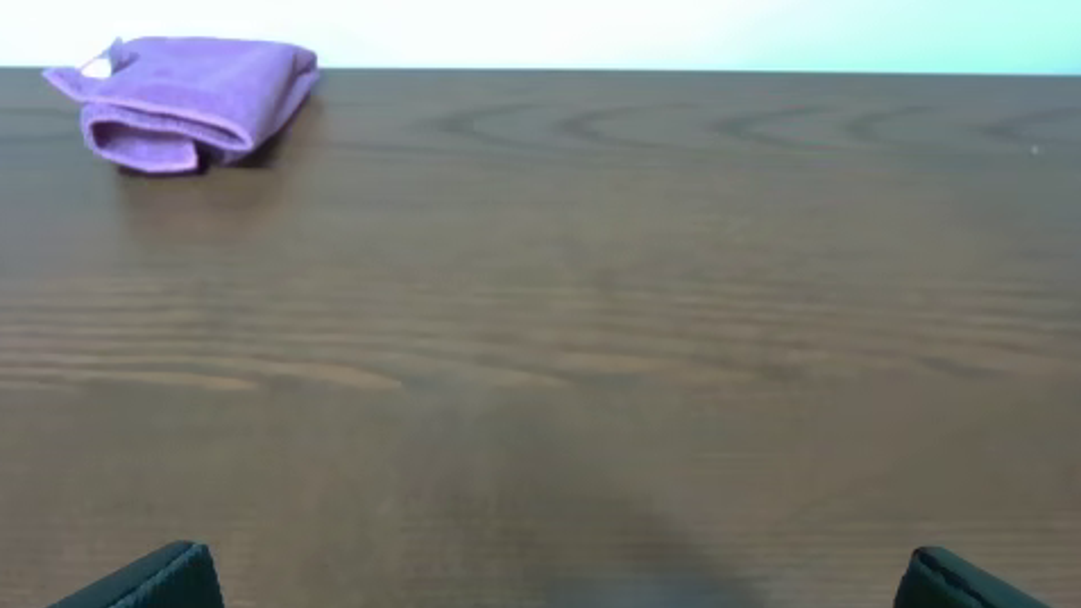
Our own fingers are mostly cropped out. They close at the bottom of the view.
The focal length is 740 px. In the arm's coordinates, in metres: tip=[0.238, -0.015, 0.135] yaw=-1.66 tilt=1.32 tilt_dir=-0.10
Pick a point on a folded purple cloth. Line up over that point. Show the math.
Folded purple cloth: at (186, 100)
Spot straight below the gripper: below the picture
Error right in the picture ≈ -0.214 m
Error up in the picture ≈ 0.365 m
Picture right, in the arm's axes = (cos(yaw), sin(yaw)) = (cos(-1.66), sin(-1.66)) = (-0.089, -0.996)
Picture up, in the arm's axes = (-sin(yaw), cos(yaw)) = (0.996, -0.089)
Move = error right * picture right + error up * picture up = -0.214 * (-0.089, -0.996) + 0.365 * (0.996, -0.089) = (0.383, 0.181) m
New position = tip + move = (0.238, -0.015) + (0.383, 0.181) = (0.621, 0.166) m
Distance to move = sqrt(0.383^2 + 0.181^2) = 0.424 m
Lined up before the move (within 0.02 m)? 0.424 >= 0.02, so no
